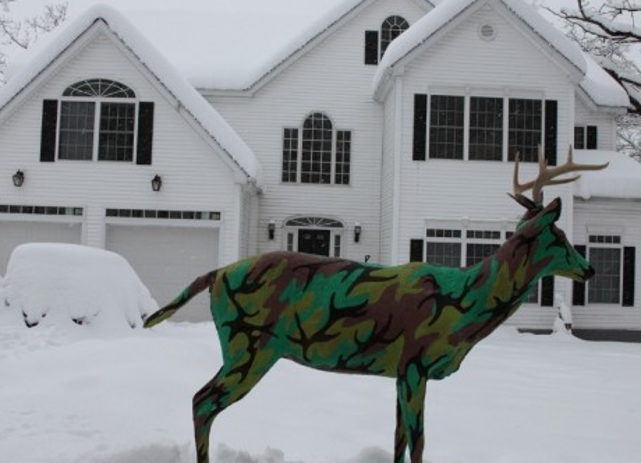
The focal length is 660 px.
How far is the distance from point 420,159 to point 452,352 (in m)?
12.7

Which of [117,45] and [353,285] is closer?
[353,285]

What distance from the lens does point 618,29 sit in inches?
536

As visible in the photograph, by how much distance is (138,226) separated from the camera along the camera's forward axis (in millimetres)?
15624

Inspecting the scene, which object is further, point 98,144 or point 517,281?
point 98,144

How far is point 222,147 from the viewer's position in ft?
49.6

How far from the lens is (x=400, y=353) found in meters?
3.35

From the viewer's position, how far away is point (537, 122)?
1571cm

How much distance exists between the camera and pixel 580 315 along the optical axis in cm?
1612

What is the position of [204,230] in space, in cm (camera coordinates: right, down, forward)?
(-273, -1, 1565)

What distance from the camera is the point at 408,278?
3447 mm

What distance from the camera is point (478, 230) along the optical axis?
15.8 meters

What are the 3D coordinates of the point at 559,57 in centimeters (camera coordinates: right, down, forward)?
(560, -407, 1554)

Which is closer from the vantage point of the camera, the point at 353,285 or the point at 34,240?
the point at 353,285

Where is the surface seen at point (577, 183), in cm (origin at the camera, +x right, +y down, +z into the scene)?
(629, -118, 1616)

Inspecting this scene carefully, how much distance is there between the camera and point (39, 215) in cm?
1551

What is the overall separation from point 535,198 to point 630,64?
26.5 metres

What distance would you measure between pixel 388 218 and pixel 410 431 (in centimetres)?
1344

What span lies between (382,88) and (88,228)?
7.99 metres

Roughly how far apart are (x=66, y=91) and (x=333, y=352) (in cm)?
1415

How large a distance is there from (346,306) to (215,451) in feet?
4.24
